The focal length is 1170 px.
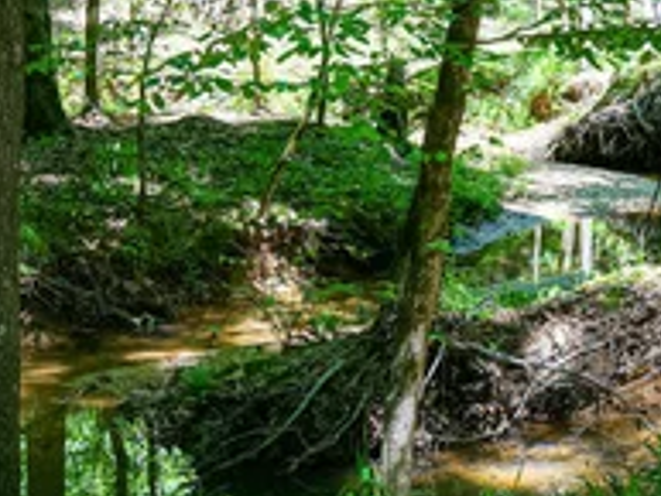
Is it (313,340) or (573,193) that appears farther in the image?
(573,193)

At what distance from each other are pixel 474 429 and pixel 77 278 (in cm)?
449

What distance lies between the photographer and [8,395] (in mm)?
4633

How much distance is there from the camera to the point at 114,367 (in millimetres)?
9866

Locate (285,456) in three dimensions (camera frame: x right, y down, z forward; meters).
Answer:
(-0.30, 1.41, 7.93)

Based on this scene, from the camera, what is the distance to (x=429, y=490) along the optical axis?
24.3 ft

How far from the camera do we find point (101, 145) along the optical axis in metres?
14.1

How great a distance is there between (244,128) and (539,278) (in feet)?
22.5

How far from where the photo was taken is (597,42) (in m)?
5.21

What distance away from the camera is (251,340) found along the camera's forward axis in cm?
1065

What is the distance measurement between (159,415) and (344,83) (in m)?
4.35

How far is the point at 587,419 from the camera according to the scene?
834 cm

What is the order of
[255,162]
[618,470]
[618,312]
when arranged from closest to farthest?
1. [618,470]
2. [618,312]
3. [255,162]

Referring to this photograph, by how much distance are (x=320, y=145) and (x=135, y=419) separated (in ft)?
22.4

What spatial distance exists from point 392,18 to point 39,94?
995 cm

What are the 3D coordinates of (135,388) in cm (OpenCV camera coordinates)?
(-152, 109, 914)

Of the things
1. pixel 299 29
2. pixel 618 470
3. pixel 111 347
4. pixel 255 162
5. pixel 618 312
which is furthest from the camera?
pixel 255 162

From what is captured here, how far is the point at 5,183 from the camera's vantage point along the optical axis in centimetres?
444

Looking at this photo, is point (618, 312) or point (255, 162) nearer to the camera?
point (618, 312)

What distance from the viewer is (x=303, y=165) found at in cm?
1392

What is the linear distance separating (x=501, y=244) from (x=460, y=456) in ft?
23.0

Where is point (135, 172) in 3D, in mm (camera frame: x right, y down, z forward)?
(-2171, -840, 13000)

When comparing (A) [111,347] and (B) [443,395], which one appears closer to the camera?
(B) [443,395]
